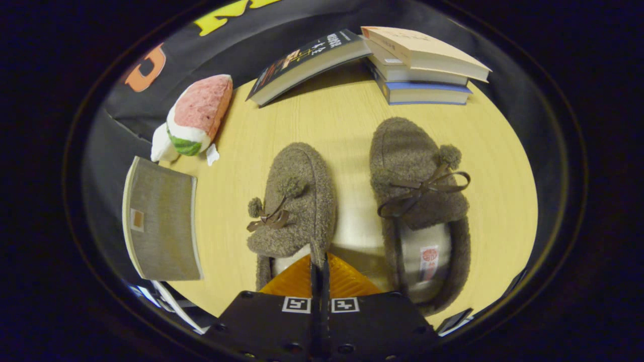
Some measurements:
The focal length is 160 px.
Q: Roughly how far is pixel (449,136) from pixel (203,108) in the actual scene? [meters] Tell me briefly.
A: Straight-line distance, pixel (449,136) to pixel (203,108): 0.486 m.
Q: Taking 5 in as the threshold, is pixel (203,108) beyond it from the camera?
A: Yes
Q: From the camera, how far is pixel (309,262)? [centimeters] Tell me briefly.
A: The z-distance from the camera to pixel (309,262) is 12.2 cm.
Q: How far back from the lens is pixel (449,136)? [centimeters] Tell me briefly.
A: In this image, the depth of pixel (449,136) is roughly 18.4 cm.
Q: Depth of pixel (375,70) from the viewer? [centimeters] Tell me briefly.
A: The estimated depth of pixel (375,70) from the camera is 20.9 cm.
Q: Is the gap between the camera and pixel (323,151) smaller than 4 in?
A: No
